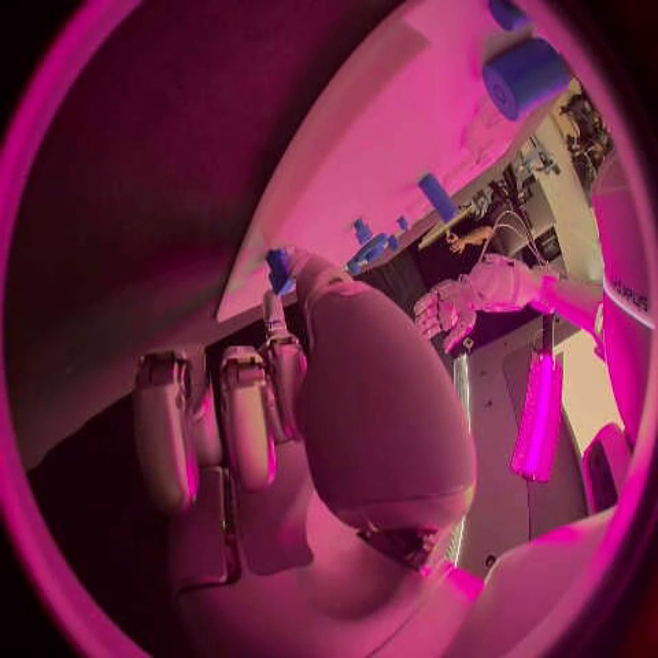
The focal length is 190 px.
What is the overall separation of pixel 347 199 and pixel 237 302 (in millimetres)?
127

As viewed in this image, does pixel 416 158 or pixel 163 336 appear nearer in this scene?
pixel 416 158

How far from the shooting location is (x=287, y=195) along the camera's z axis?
78 mm

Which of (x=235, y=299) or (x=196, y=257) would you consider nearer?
(x=196, y=257)

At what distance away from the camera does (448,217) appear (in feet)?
0.399

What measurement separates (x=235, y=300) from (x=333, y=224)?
0.106m

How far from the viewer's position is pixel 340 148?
60 millimetres

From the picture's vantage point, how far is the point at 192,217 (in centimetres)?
6.5

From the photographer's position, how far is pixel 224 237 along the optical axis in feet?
0.303

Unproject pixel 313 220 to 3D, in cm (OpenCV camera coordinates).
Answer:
(-0.6, -5.1, 10.0)

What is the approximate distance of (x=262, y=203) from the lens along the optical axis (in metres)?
0.086

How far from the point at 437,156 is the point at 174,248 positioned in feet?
0.596

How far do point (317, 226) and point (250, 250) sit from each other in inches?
1.77

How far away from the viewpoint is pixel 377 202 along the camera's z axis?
0.130 m

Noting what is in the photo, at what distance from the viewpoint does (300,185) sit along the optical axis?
0.240ft

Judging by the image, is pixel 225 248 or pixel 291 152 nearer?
pixel 291 152

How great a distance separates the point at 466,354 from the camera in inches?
96.87

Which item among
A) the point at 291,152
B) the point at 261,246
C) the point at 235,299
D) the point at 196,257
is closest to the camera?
the point at 291,152

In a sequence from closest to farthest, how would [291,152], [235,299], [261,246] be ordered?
[291,152] < [261,246] < [235,299]

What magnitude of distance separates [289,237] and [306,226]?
0.011 m

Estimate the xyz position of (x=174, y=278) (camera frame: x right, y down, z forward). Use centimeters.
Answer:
(-9.0, -2.4, 8.8)

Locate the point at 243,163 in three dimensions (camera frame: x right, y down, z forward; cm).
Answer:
(-3.4, -5.5, 6.1)
